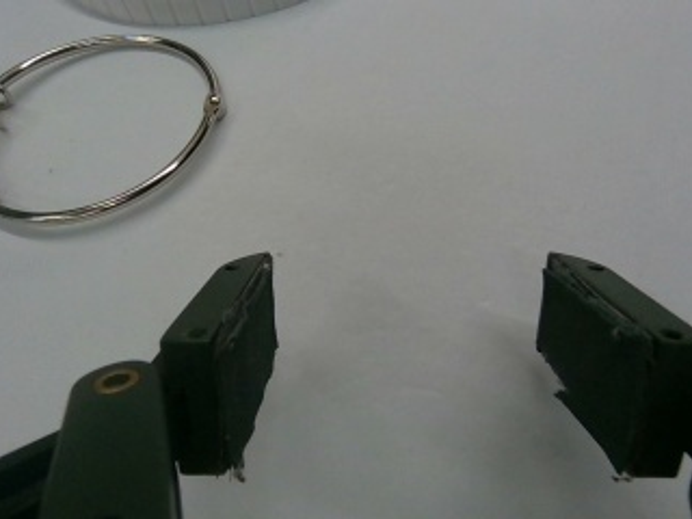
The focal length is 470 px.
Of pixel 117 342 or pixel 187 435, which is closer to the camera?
pixel 187 435

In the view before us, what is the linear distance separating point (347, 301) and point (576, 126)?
0.095 metres

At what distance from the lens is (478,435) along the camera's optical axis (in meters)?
0.106

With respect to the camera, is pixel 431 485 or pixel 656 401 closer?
pixel 656 401

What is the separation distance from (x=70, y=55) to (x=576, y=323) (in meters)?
0.204

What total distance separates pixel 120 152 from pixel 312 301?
0.287ft

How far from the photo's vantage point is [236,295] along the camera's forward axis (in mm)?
79

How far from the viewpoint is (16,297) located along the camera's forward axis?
13.5 cm

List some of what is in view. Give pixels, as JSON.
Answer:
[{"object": "key ring", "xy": [91, 130]}]

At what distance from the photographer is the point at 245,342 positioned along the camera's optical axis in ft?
0.257

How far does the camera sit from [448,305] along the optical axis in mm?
122

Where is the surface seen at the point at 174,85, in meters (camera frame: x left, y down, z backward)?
(0.062, -0.063, -0.173)

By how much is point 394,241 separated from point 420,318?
0.080ft

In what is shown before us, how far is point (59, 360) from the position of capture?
0.124 metres

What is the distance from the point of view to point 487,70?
6.48 inches

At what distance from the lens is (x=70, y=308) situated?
13.1cm

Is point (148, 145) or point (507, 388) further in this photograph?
point (148, 145)

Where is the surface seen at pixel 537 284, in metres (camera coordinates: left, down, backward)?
(-0.051, 0.007, -0.123)
